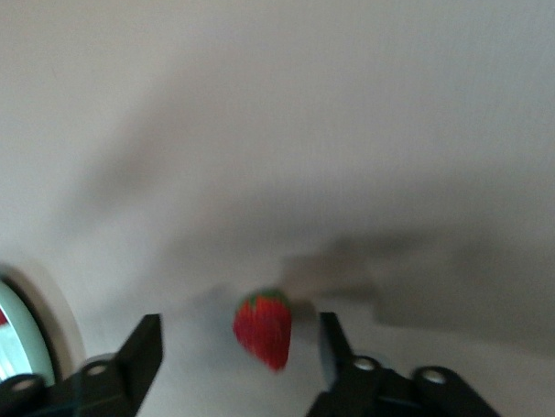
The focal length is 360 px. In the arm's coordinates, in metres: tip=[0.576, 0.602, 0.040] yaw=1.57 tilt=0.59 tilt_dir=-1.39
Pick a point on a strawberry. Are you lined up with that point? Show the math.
Strawberry: pixel (263, 330)
Spot straight below the gripper: (270, 303)
Error right in the picture ≈ 0.000 m
Error up in the picture ≈ -0.011 m
Picture right, in the arm's axes = (cos(yaw), sin(yaw)) = (cos(1.57), sin(1.57)) = (0.001, 1.000)
Picture up, in the arm's axes = (-sin(yaw), cos(yaw)) = (-1.000, 0.001)
Move = error right · picture right + error up · picture up = 0.000 · (0.001, 1.000) + (-0.011) · (-1.000, 0.001) = (0.011, 0.000) m
Target = tip + move = (0.576, 0.602) + (0.011, 0.000) = (0.587, 0.602) m
Length of the move = √(0.011² + 0.000²) = 0.011 m
Lined up (within 0.02 m)? 0.011 < 0.02, so yes
